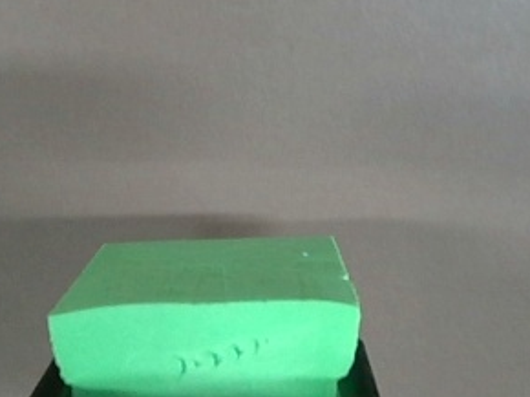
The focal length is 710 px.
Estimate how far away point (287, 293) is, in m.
0.14
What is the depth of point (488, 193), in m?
0.24
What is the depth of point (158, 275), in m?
0.16
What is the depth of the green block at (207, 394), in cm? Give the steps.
Physical size ≈ 5.0 cm
Edges: (75, 394), (335, 394)
Apparent size = 335 - 75 = 260 px
Depth = focal length × physical size / apparent size = 710 × 5.0 / 260 = 13.7 cm
